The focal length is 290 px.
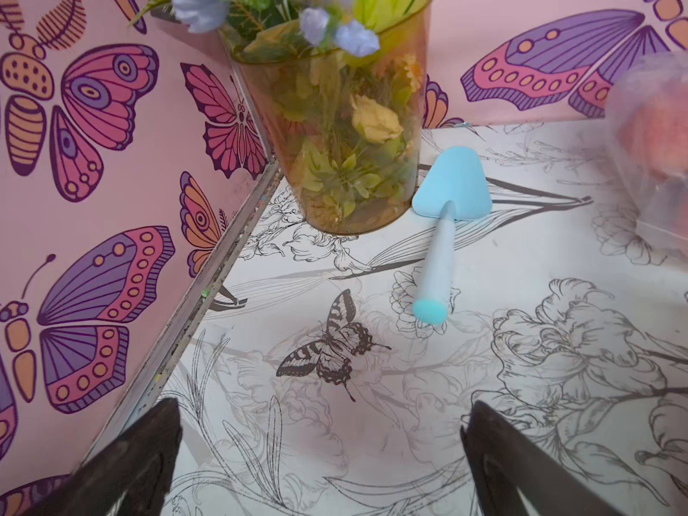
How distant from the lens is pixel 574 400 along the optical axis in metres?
0.189

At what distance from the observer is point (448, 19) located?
336 mm

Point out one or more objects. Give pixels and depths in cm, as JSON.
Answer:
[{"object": "blue trowel", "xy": [447, 210], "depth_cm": 28.3}, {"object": "flower vase", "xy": [340, 133], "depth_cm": 23.4}]

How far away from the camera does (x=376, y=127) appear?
23.6 centimetres

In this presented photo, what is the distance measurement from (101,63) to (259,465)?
35.0 cm

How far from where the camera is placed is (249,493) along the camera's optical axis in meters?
0.188

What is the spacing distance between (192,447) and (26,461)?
0.152m

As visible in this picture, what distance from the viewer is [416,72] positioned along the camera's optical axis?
22.2cm

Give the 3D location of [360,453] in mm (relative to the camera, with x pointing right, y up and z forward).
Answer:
(10, -118, 190)

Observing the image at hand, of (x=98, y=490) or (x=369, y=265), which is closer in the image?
(x=98, y=490)

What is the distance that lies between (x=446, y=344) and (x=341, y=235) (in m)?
0.143

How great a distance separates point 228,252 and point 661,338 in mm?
375

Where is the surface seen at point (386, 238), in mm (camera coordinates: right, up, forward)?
(42, 19, 295)

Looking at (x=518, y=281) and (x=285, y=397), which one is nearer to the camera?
(x=285, y=397)

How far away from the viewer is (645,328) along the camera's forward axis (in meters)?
0.206

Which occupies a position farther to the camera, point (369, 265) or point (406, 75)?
point (369, 265)

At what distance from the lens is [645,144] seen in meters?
0.227

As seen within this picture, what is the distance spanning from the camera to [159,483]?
0.082 meters
